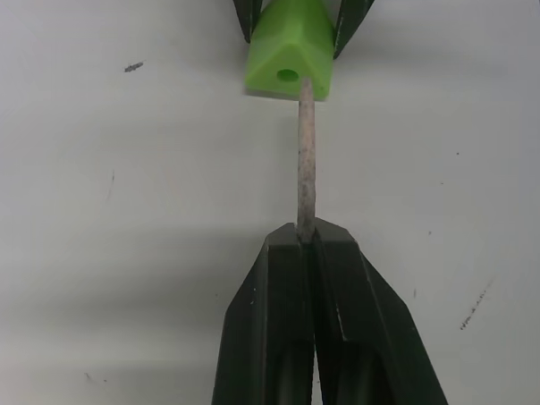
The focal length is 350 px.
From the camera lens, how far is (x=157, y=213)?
0.120 m

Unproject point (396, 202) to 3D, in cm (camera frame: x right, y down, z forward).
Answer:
(4.2, 0.0, 11.8)

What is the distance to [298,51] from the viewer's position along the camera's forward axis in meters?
0.110

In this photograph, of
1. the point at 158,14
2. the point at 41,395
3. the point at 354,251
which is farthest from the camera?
the point at 158,14

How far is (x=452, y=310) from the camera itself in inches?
4.29

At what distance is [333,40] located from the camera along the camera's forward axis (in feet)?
0.416

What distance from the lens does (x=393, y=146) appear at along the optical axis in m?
0.123

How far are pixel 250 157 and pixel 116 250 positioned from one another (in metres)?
0.055

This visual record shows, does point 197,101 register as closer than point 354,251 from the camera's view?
No

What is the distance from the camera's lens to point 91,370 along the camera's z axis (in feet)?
0.355

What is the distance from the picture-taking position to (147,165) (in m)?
0.125

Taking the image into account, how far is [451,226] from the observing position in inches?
4.54

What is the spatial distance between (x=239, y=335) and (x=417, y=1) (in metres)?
0.144

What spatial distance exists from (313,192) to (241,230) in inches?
1.40

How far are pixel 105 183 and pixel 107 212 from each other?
1.1cm

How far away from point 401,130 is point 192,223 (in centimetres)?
8.0

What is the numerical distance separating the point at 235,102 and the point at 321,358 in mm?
95

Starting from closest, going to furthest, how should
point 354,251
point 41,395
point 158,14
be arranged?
1. point 354,251
2. point 41,395
3. point 158,14

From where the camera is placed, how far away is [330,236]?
0.078 m

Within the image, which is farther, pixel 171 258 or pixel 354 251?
pixel 171 258

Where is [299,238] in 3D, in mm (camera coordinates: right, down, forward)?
(7, 9, 84)

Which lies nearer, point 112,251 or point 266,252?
point 266,252

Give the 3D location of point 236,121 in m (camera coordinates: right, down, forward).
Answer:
(-0.012, -0.030, 0.128)
